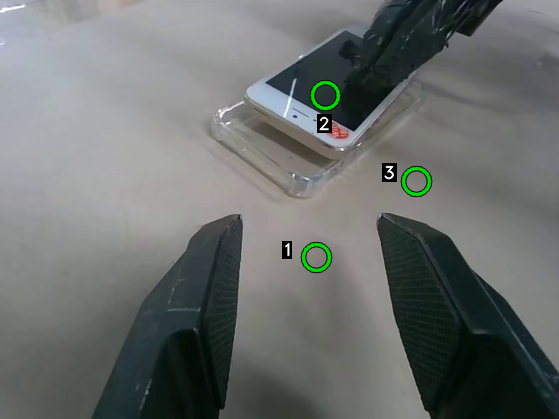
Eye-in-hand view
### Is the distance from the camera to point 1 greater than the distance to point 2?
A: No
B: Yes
A

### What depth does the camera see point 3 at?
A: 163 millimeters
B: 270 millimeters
A

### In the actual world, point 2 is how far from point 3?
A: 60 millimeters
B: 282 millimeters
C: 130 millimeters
A

